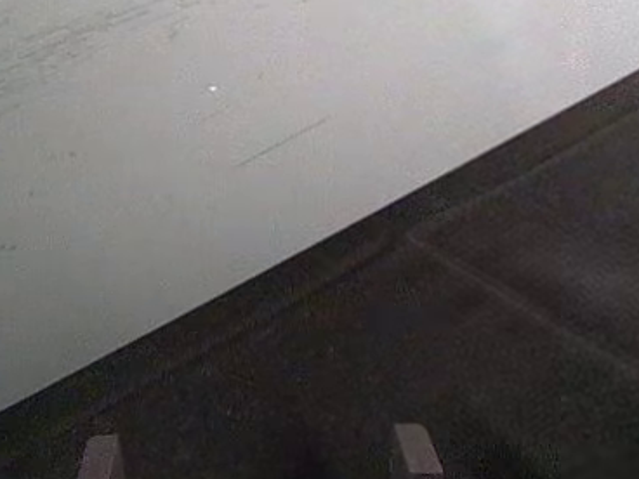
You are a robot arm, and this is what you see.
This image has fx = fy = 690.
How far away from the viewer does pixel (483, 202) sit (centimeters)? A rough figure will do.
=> Roughly 44 cm.
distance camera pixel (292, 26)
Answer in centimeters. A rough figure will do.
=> Estimated at 72 cm.
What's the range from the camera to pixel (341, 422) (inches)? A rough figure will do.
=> It's 13 in away.
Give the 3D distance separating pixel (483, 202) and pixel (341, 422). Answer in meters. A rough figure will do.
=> It comes to 0.18 m.
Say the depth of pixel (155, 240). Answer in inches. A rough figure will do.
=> Its depth is about 29 in.
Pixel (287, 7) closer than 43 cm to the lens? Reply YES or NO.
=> NO
